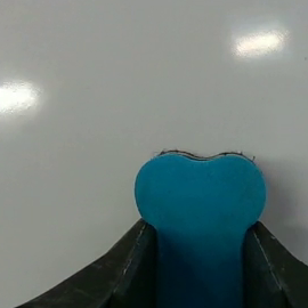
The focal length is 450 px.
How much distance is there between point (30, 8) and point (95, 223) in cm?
8.3

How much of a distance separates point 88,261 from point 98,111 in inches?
2.23

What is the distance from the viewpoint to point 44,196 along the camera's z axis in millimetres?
176

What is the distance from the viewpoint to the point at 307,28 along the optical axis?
0.509ft

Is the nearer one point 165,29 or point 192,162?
point 192,162

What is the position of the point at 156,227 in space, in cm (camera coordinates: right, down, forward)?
(0.1, 2.1, 12.9)

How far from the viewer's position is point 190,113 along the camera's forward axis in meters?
0.16

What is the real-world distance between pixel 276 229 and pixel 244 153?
0.03 meters

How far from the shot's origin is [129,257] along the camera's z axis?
0.11 m

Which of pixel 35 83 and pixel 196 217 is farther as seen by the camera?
pixel 35 83

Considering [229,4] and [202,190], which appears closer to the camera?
[202,190]

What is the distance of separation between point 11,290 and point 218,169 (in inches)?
4.00

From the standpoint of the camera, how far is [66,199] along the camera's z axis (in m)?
0.17

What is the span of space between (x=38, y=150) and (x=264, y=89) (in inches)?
3.47

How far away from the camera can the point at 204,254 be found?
12.9 centimetres

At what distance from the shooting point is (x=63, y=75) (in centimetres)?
17.4

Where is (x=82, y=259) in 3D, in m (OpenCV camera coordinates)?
(-0.026, 0.040, 0.171)

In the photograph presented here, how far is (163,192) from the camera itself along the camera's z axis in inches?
5.06

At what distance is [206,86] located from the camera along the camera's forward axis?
16.3cm

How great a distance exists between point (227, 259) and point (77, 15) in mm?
106

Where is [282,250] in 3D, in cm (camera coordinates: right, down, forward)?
(3.2, 2.4, 11.0)
